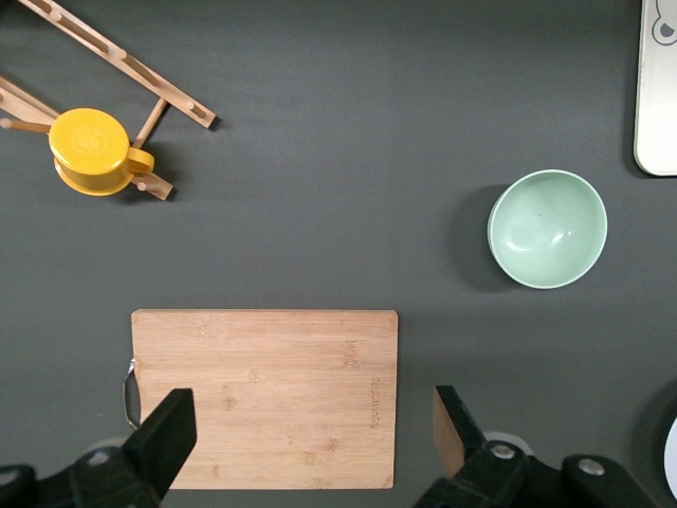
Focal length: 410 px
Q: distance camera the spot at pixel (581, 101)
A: 495 mm
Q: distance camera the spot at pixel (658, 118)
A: 495 mm
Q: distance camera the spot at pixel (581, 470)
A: 95 mm
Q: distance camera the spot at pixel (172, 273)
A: 510 mm
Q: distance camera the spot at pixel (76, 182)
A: 419 mm
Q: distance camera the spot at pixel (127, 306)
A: 514 mm
